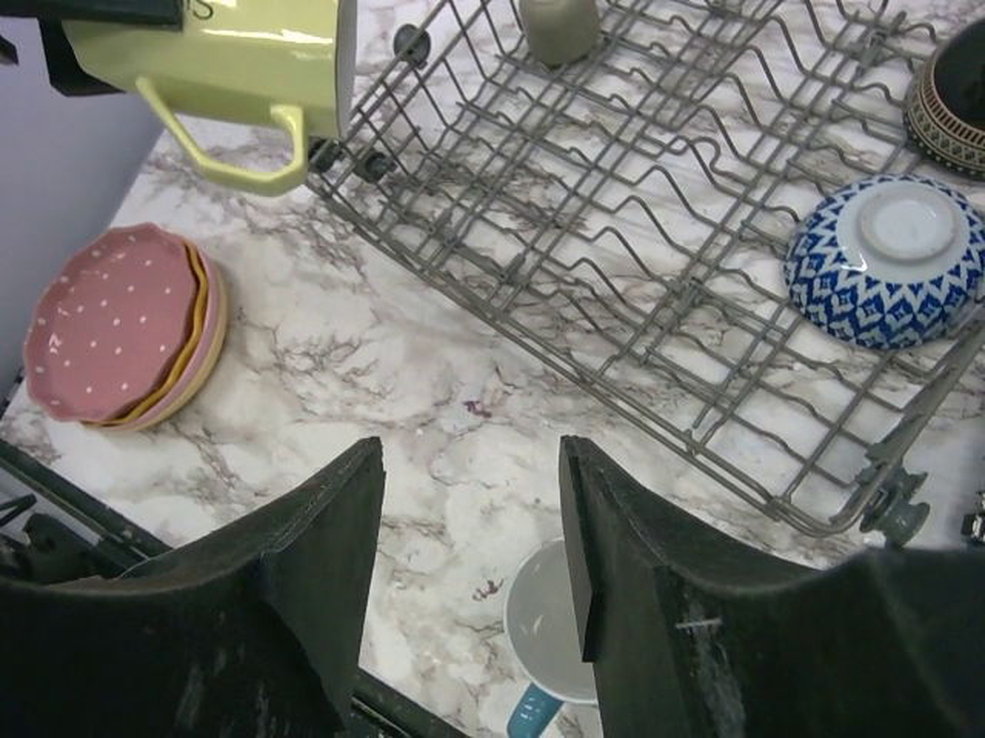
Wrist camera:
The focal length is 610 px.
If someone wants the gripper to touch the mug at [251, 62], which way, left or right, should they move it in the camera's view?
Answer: Left
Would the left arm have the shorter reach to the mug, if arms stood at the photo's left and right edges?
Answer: Yes
